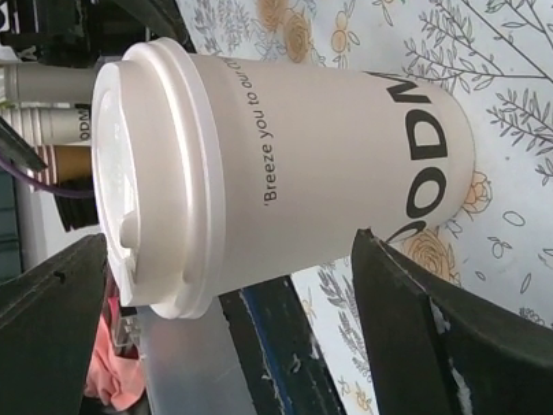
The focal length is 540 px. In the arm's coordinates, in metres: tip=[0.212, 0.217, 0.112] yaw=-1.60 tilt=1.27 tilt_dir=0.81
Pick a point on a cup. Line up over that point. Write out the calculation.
Cup: at (303, 185)
Going straight down, the gripper lands at: (229, 246)
Gap right in the image ~ -0.002 m
Gap up in the image ~ 0.015 m
Image right, in the arm's axes = (cos(yaw), sin(yaw)) = (cos(-1.60), sin(-1.60)) = (-0.029, -1.000)
Image up, in the arm's axes = (-sin(yaw), cos(yaw)) = (1.000, -0.029)
Move = gap right * image right + gap up * image up = -0.002 * (-0.029, -1.000) + 0.015 * (1.000, -0.029) = (0.015, 0.002) m
Goal = tip + move = (0.212, 0.217) + (0.015, 0.002) = (0.227, 0.219) m
Distance to move = sqrt(0.015**2 + 0.002**2) = 0.015 m
Lined up before moving (within 0.02 m)? 0.015 < 0.02, so yes
